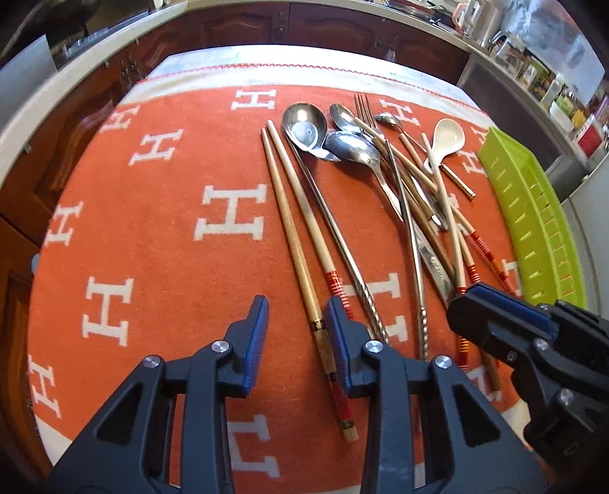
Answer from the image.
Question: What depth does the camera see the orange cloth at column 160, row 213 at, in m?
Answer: Roughly 0.150 metres.

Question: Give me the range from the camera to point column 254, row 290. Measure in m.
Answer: 0.134 metres from the camera.

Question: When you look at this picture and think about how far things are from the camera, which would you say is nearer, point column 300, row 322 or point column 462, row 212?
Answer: That would be point column 300, row 322.

